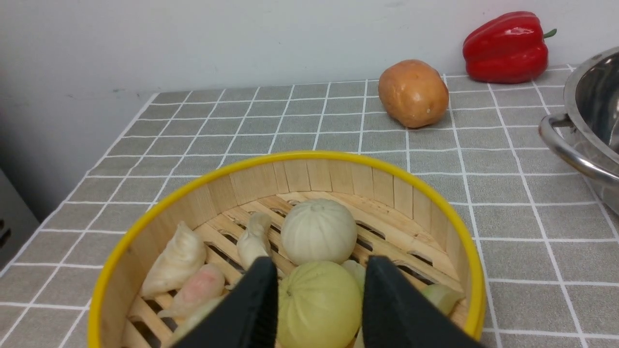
Query: Which is more close to camera, the point at (31,62) or the point at (456,231)?
Result: the point at (456,231)
Query: Give an estimate of the distance between the point at (516,313) and the point at (456,231).
Result: 6.2 cm
Query: Which is farther from the spot the photo was taken from, the point at (477,128) or the point at (304,87)?
Result: the point at (304,87)
Query: Depth estimate for the point at (79,197), please.
Result: 40.0 cm
Query: From this vantage point, how far off is the point at (173,89)?
Result: 58.4 cm
Query: The point at (173,89) and the point at (79,197): distance?
Result: 23.1 cm
Query: Find the distance between the point at (304,87) and the point at (31,62).
Result: 36.0 cm
Query: How far is the point at (516,313) from me, looking through this camera?
Result: 26.6 cm
